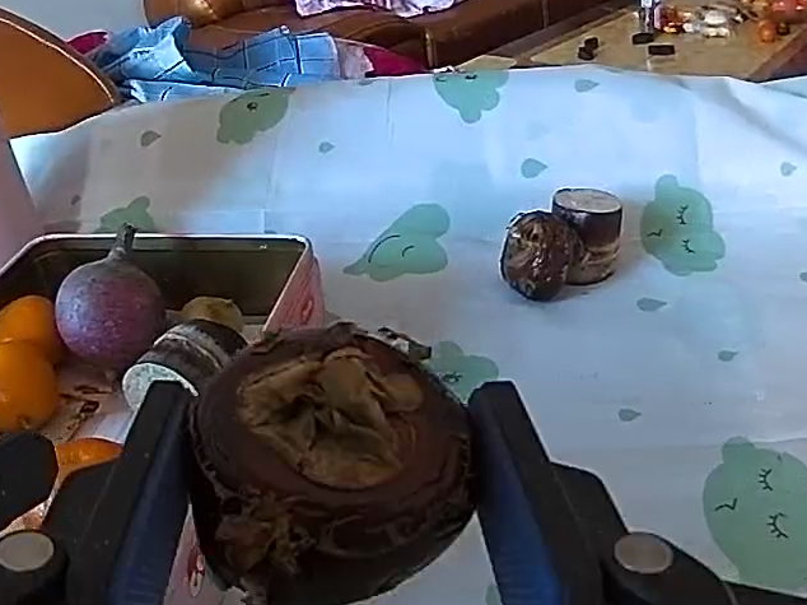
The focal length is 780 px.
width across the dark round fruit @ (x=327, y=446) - 39 mm
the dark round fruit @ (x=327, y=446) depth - 99 mm
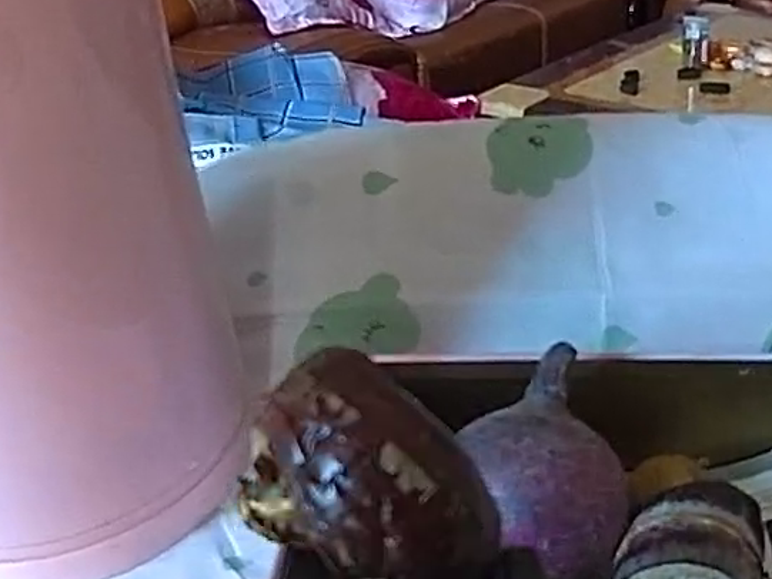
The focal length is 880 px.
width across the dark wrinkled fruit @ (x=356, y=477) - 22 mm
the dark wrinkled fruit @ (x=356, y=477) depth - 102 mm
